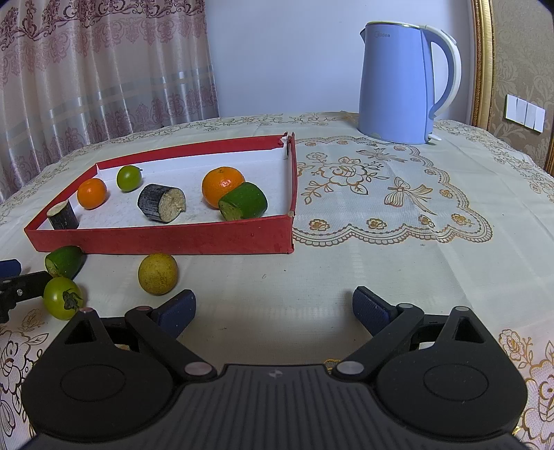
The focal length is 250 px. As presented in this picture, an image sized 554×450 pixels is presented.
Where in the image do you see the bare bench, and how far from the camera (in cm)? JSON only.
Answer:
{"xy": [381, 249], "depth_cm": 18.9}

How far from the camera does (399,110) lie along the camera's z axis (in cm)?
37.3

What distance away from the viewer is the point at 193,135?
498mm

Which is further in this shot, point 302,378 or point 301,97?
point 301,97

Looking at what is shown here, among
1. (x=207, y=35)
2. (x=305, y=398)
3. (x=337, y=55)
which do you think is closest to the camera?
(x=305, y=398)

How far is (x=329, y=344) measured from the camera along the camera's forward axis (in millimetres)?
130

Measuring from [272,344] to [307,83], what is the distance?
1092mm

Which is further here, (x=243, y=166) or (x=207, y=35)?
(x=207, y=35)

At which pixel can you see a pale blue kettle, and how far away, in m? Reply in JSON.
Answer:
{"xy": [402, 83], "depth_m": 0.347}

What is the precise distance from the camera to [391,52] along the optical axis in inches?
12.80

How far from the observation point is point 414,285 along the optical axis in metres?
0.156

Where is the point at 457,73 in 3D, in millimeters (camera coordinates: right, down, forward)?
(297, -254, 283)

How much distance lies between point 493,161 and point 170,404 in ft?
1.795

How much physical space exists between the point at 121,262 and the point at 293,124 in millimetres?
433

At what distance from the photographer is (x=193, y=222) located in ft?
0.773

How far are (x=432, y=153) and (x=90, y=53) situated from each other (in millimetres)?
1178

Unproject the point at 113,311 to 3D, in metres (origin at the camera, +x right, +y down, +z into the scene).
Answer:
(-0.116, 0.058, 0.153)

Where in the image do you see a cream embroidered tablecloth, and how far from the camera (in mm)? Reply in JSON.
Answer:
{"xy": [398, 222], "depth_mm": 215}

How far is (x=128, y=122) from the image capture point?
87.3cm

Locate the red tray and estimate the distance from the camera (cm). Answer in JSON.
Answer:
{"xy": [166, 239], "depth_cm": 18.4}

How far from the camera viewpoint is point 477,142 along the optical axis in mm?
431
